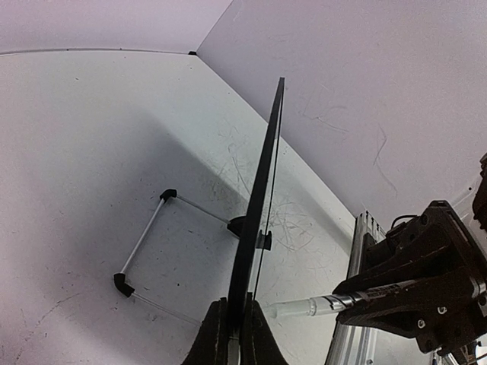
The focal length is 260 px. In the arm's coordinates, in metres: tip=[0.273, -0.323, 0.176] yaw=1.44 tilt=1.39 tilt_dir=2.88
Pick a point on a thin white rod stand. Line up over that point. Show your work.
Thin white rod stand: pixel (142, 239)
Going straight down, the gripper lands at: (127, 357)
Gap right in the image: about -0.015 m, after correcting for the viewing angle (in raw pixels, the point is right of the landing spot)
Gap up in the image: about 0.133 m
Image right, in the arm's axes = (cos(yaw), sin(yaw)) = (cos(1.44), sin(1.44)) = (0.130, 0.991)
Image up, in the arm's axes = (-sin(yaw), cos(yaw)) = (-0.991, 0.130)
Move = gap right * image right + gap up * image up = -0.015 * (0.130, 0.991) + 0.133 * (-0.991, 0.130) = (-0.134, 0.002) m
New position = tip + move = (0.273, -0.323) + (-0.134, 0.002) = (0.139, -0.321) m
Length of the move = sqrt((-0.134)^2 + 0.002^2) = 0.134 m
Lined up before the move (within 0.02 m)? 0.134 >= 0.02, so no
